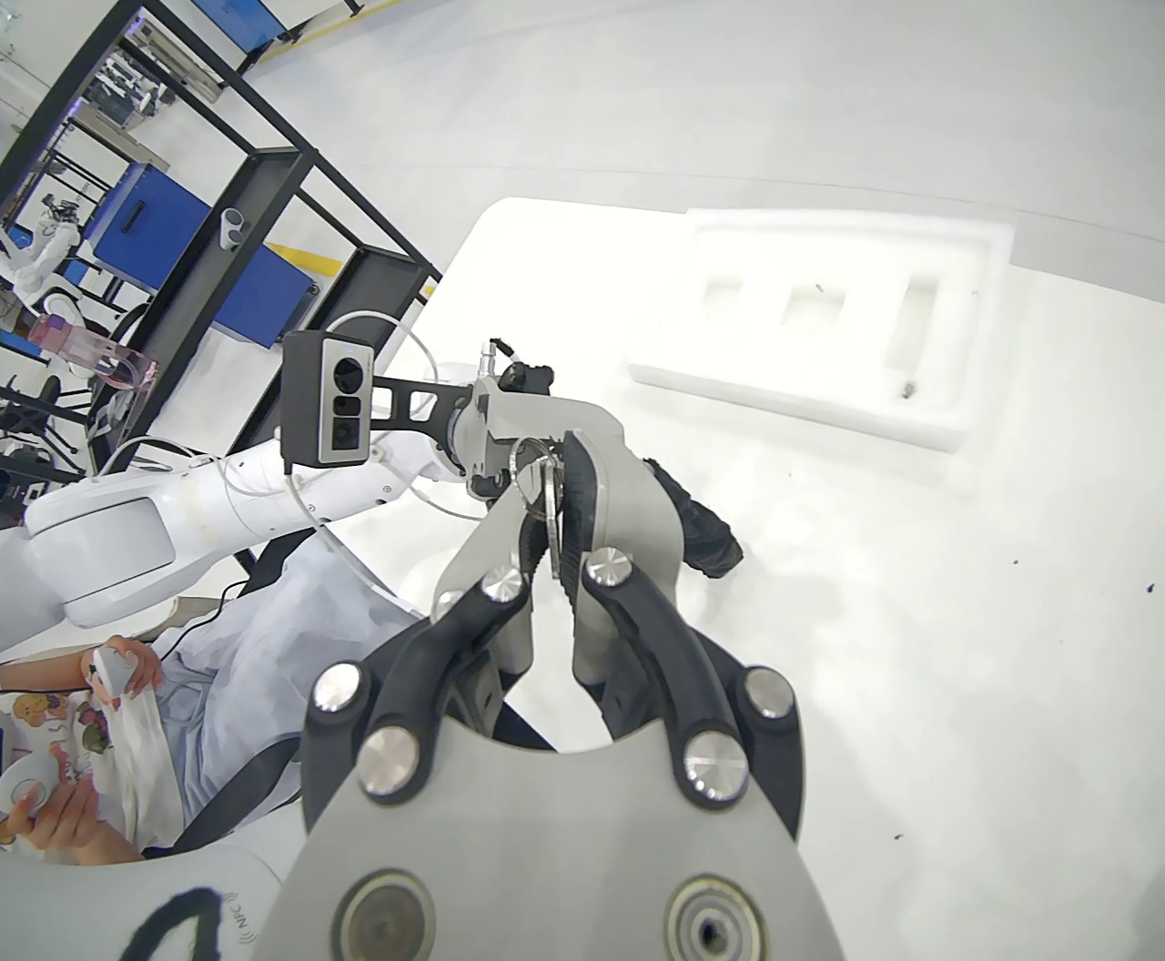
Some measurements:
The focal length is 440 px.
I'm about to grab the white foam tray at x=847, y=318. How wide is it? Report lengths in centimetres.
29.3 cm
